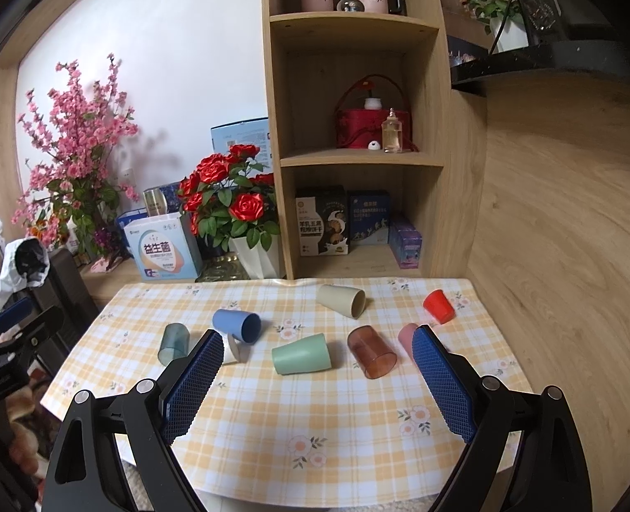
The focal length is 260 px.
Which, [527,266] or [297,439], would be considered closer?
[297,439]

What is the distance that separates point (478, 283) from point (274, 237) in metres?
0.600

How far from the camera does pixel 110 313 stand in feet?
2.087

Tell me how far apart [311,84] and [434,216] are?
60.4 centimetres

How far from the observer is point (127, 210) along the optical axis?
1.021 metres

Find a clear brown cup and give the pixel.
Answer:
(371, 352)

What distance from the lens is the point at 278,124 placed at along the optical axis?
0.537 metres

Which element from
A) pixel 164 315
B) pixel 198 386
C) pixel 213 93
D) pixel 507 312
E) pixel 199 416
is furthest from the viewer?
pixel 213 93

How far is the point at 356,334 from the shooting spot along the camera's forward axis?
0.475 metres

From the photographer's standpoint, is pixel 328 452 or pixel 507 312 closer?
pixel 328 452

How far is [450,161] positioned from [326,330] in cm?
51.8

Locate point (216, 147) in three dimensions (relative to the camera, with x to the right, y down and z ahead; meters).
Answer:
(-0.358, -0.398, 0.824)

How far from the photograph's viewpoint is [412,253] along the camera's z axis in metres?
0.788

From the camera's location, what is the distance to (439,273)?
70.5 centimetres

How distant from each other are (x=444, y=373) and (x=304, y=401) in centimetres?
39.8

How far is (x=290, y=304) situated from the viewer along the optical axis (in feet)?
2.165

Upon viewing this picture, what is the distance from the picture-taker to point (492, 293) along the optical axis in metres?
0.544

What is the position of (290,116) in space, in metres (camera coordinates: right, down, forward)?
(-0.078, -0.446, 0.731)

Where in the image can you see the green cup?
(302, 355)
